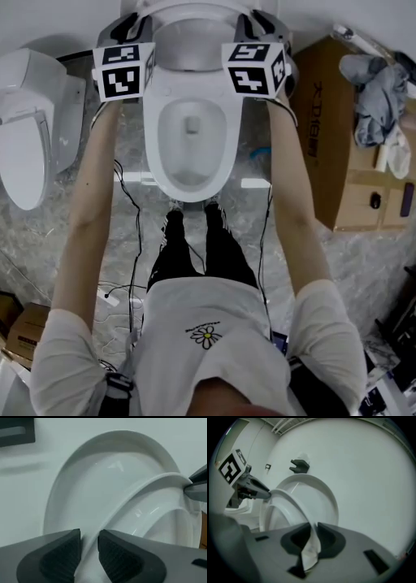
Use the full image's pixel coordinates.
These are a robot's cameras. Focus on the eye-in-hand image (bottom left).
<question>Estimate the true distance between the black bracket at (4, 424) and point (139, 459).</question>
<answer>395 millimeters</answer>
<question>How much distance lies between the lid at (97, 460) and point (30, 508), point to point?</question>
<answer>295 millimeters</answer>
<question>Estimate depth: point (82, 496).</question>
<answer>184 millimeters</answer>
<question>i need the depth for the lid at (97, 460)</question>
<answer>187 millimeters</answer>
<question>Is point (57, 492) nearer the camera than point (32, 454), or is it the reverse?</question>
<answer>point (57, 492)</answer>
